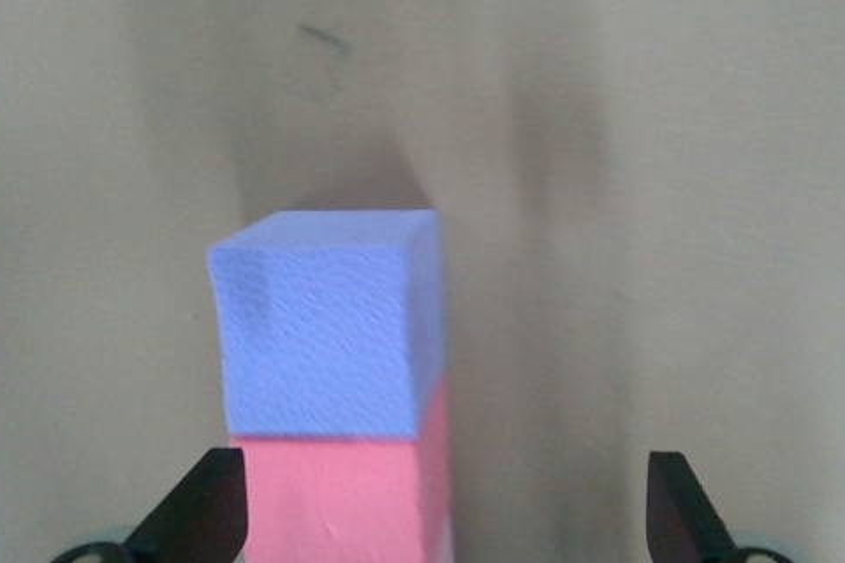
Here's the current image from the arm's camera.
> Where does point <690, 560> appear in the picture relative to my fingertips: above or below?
below
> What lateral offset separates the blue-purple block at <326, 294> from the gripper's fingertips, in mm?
left 37 mm
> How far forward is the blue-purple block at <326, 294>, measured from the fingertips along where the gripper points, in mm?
37 mm
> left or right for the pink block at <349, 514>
left
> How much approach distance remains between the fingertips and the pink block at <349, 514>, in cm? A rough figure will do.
5 cm
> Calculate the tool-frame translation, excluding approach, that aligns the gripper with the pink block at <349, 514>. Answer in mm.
left 34 mm, then down 31 mm
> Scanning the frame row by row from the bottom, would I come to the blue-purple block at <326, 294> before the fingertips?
no
